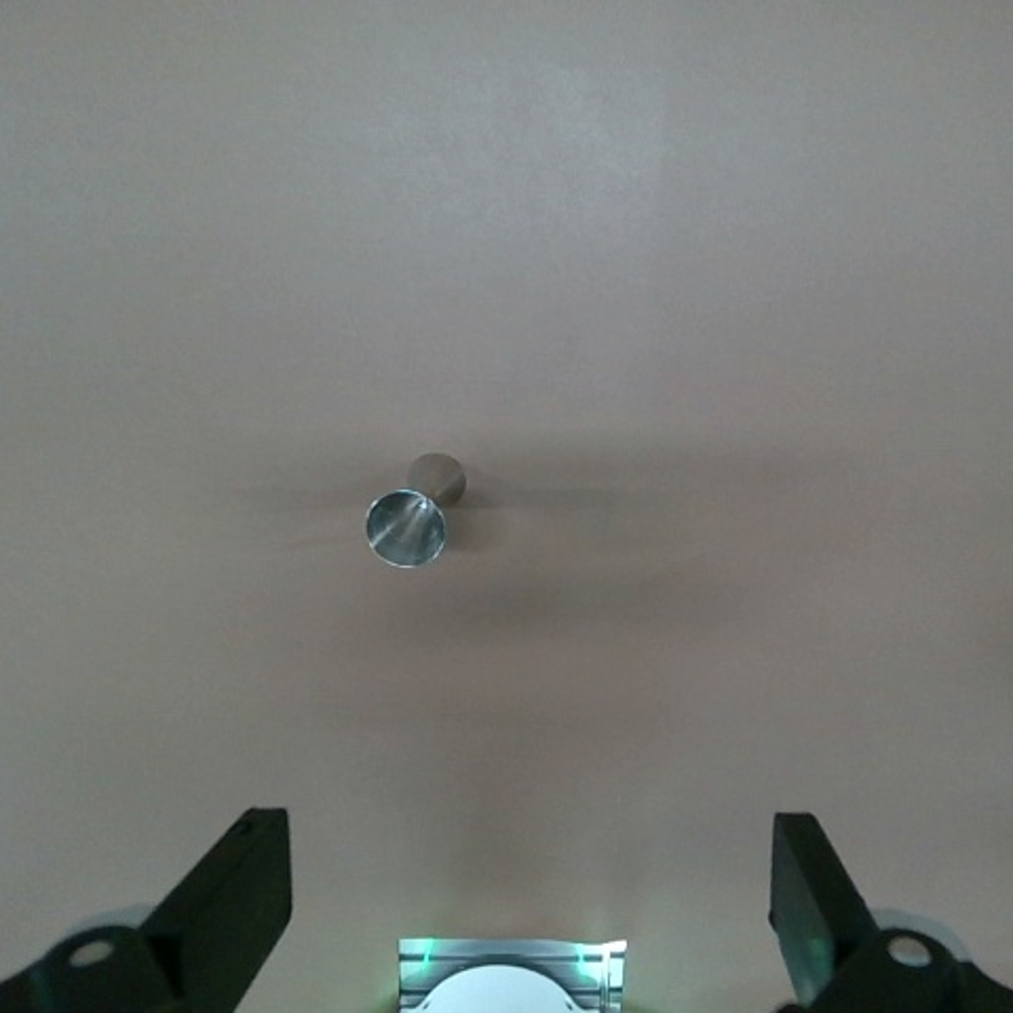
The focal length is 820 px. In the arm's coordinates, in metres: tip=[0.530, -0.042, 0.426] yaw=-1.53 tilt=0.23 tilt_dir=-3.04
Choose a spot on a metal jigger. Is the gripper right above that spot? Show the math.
Metal jigger: pixel (404, 522)
Spot straight below the gripper: (562, 415)
Error right in the image ≈ -0.092 m
Error up in the image ≈ -0.038 m
Image right, in the arm's axes = (cos(yaw), sin(yaw)) = (cos(-1.53), sin(-1.53)) = (0.041, -0.999)
Image up, in the arm's axes = (-sin(yaw), cos(yaw)) = (0.999, 0.041)
Move = error right × image right + error up × image up = -0.092 × (0.041, -0.999) + (-0.038) × (0.999, 0.041) = (-0.042, 0.090) m
Goal = tip + move = (0.530, -0.042) + (-0.042, 0.090) = (0.488, 0.048) m
Length of the move = √((-0.042)² + 0.090²) = 0.099 m
Lined up (within 0.02 m)? 0.099 ≥ 0.02, so no
